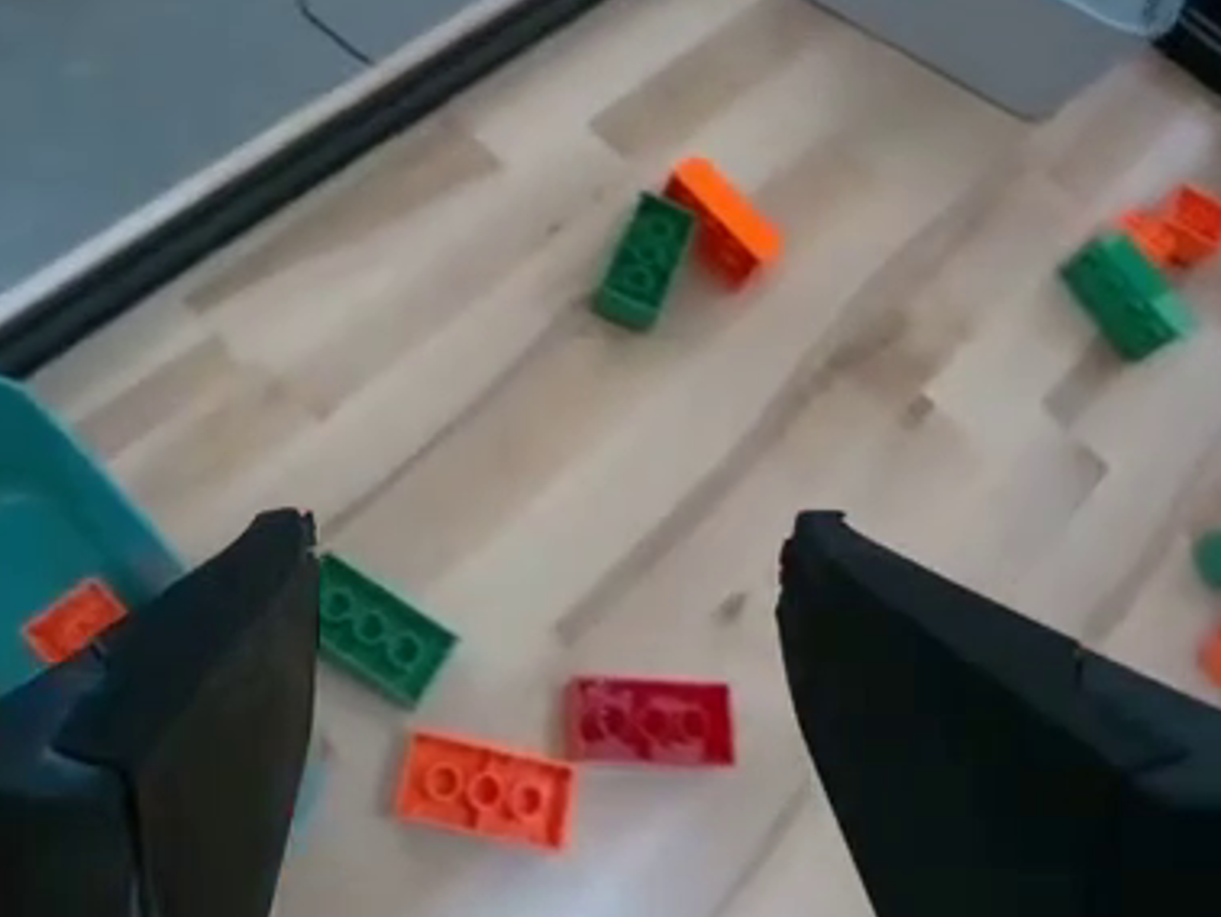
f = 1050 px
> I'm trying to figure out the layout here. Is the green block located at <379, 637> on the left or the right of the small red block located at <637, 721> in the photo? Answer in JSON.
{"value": "left"}
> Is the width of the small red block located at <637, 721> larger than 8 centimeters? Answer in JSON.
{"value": false}
